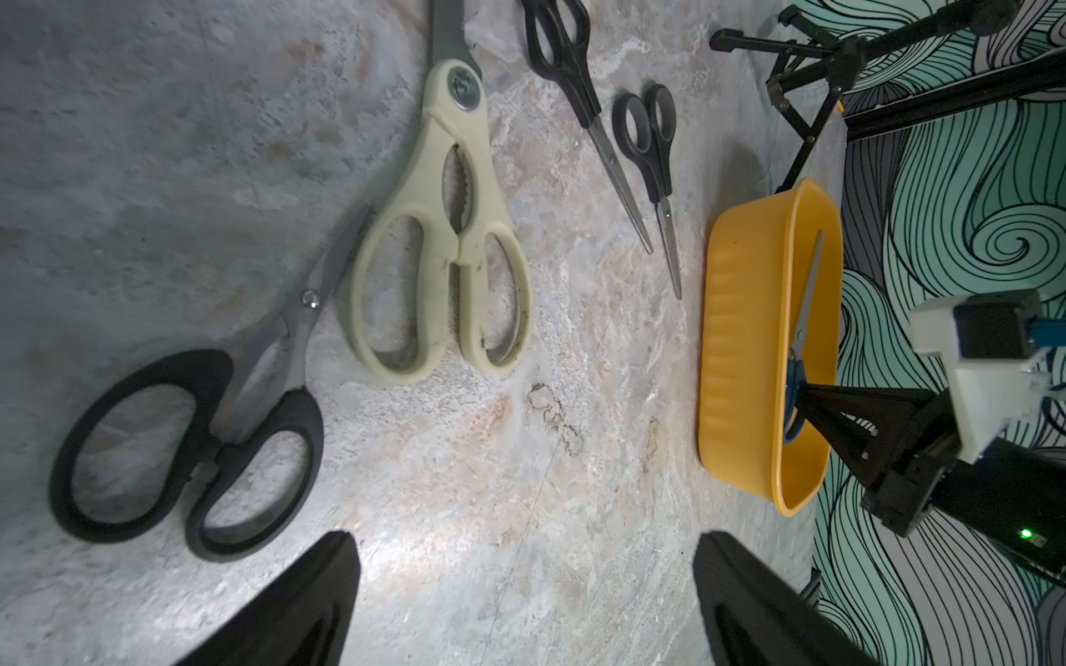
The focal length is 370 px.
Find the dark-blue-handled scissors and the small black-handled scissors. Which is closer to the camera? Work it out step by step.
Dark-blue-handled scissors: at (564, 70), depth ~ 19.1 cm
Small black-handled scissors: at (212, 373), depth ~ 10.9 cm
Comparison: 10.9 < 19.1
Closer: small black-handled scissors
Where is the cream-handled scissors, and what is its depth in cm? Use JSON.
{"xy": [453, 102], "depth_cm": 14.8}
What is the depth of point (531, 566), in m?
0.203
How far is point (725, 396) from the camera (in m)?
0.295
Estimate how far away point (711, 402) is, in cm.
30.5
